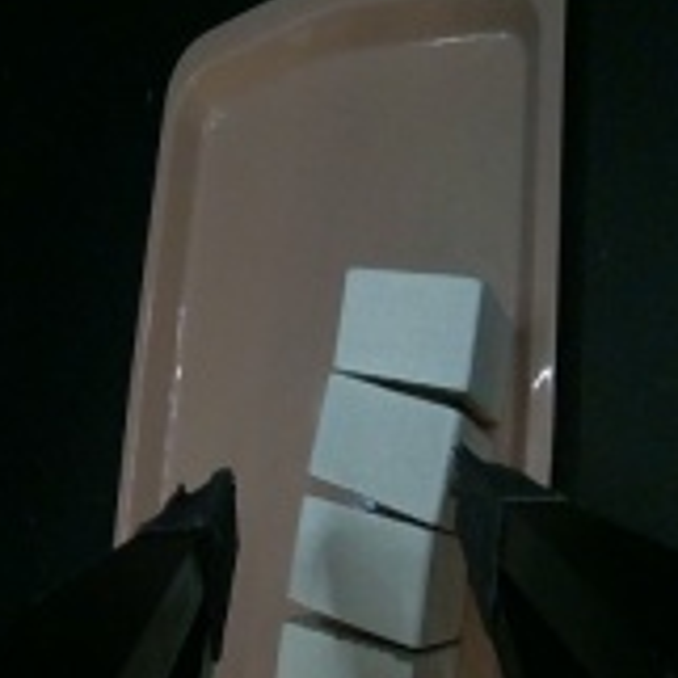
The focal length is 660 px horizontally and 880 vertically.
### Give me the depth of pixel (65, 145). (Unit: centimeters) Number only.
29.7

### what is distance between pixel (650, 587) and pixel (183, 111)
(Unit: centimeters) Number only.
20.7

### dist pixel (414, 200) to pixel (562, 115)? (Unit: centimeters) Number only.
4.4

